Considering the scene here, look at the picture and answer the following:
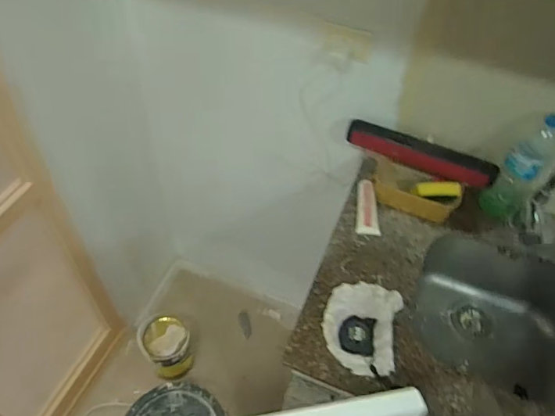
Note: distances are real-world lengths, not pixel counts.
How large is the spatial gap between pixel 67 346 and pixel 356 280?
1.20 meters

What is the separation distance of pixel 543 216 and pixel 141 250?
4.699 feet

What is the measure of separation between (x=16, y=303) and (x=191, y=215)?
69.6 cm

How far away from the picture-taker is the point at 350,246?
1003 millimetres

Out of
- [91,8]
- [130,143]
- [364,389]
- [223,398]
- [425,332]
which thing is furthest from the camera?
[223,398]

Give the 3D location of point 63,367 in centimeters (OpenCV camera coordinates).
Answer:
(-76.9, 57.2, 161.1)

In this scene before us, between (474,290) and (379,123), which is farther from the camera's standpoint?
(474,290)

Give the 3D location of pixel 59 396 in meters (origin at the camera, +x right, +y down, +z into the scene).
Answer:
(-0.777, 0.674, 1.599)

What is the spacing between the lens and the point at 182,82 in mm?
1526

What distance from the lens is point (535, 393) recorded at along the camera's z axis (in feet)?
3.44

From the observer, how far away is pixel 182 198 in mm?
1805

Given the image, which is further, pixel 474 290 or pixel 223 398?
pixel 223 398

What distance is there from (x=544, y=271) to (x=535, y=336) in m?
0.16

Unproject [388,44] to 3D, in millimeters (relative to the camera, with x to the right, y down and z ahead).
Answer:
(254, -373, 1021)

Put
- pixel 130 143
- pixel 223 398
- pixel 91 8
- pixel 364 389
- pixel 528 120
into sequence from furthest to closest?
pixel 223 398 > pixel 130 143 > pixel 91 8 > pixel 528 120 > pixel 364 389

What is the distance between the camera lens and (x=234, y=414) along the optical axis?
1.78 m

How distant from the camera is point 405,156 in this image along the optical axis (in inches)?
42.96

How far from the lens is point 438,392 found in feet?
2.67

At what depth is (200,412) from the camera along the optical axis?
1351mm

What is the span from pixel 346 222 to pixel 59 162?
1.02 m

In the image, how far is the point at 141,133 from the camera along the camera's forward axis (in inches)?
63.47

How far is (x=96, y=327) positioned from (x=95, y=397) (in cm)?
28.6

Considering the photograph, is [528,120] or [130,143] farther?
[130,143]
